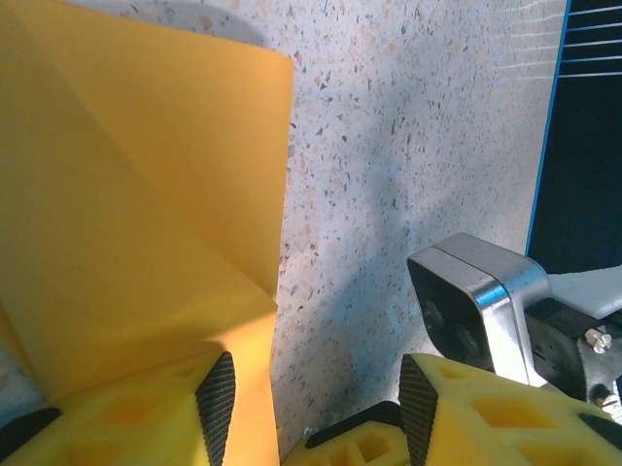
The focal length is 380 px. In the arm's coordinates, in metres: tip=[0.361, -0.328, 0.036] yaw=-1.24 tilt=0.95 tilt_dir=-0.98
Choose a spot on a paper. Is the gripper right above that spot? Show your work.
Paper: pixel (143, 131)
Going straight down, the gripper lands at: (260, 345)
Error right in the image ≈ -0.028 m
Error up in the image ≈ 0.057 m
Image right, in the arm's axes = (cos(yaw), sin(yaw)) = (cos(-1.24), sin(-1.24)) = (0.325, -0.946)
Image up, in the arm's axes = (-sin(yaw), cos(yaw)) = (0.946, 0.325)
Move = error right × image right + error up × image up = -0.028 × (0.325, -0.946) + 0.057 × (0.946, 0.325) = (0.045, 0.045) m
New position = tip + move = (0.361, -0.328) + (0.045, 0.045) = (0.406, -0.283) m
Distance to move = √(0.045² + 0.045²) = 0.064 m
Lined up (within 0.02 m)? 0.064 ≥ 0.02, so no
